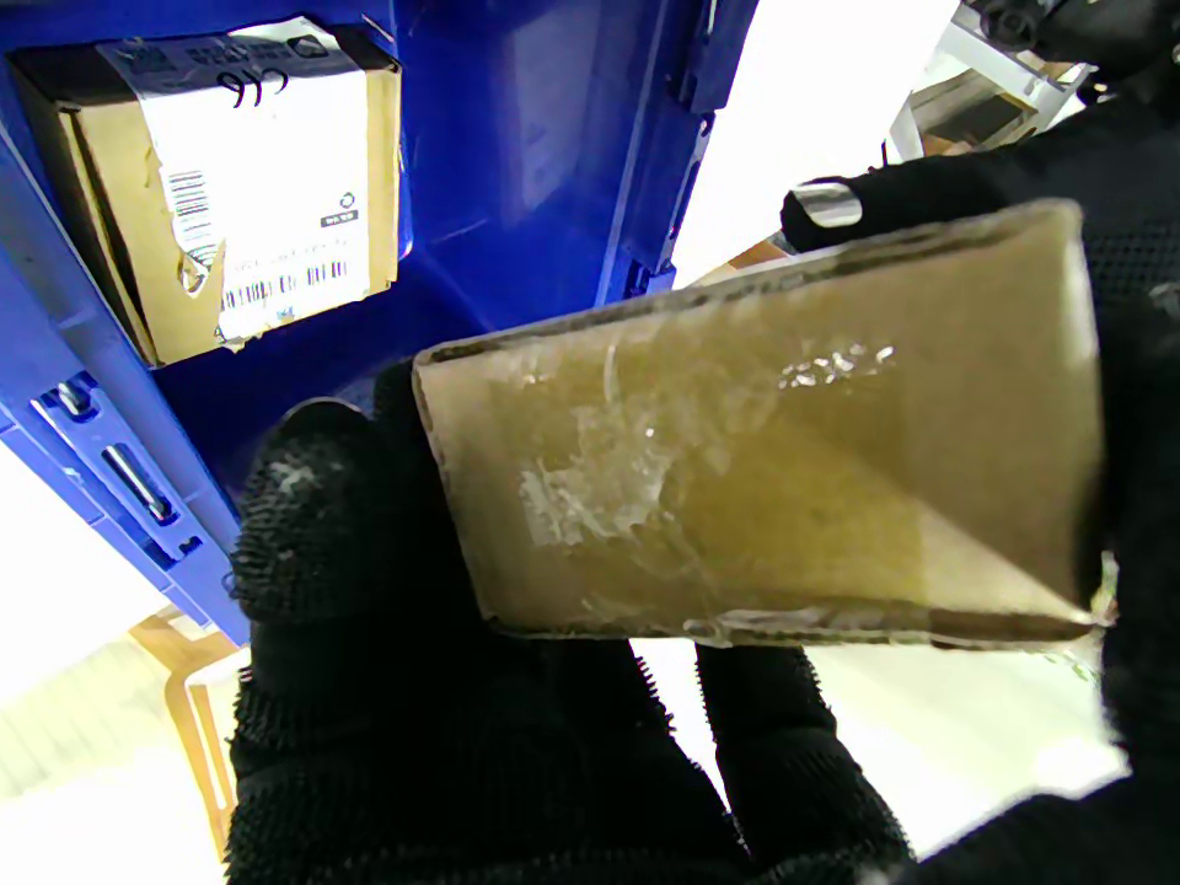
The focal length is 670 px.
In reality, the package located at (768, 456) is 4 cm wide.
The longest visible dimension of the package located at (768, 456) is 8 cm.
